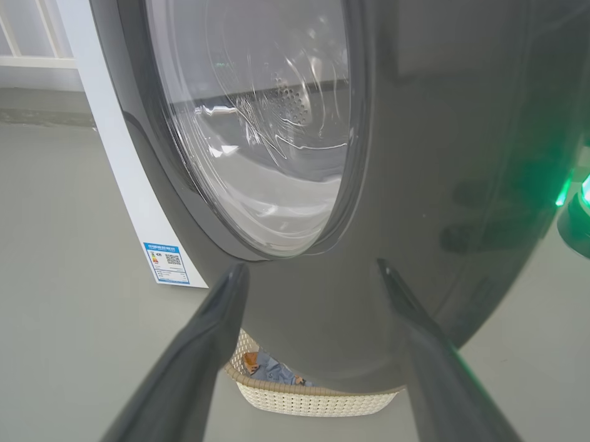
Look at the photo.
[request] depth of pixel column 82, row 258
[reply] 71.3 centimetres
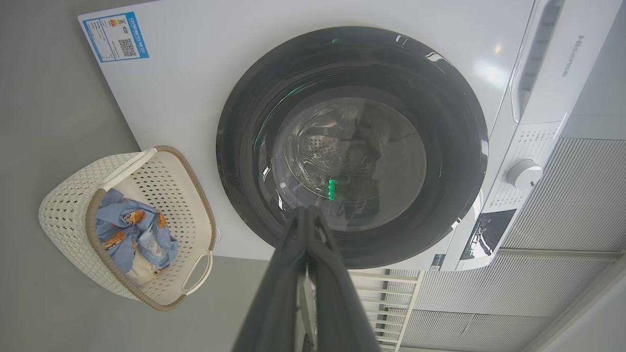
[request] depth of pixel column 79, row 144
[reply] 39.4 centimetres
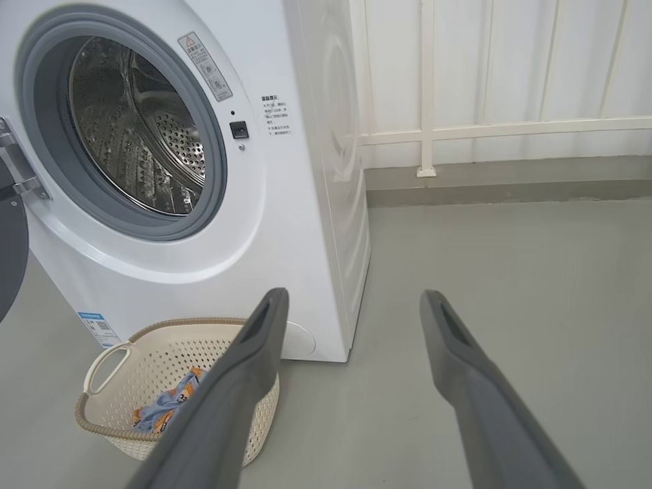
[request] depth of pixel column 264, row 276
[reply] 54.8 centimetres
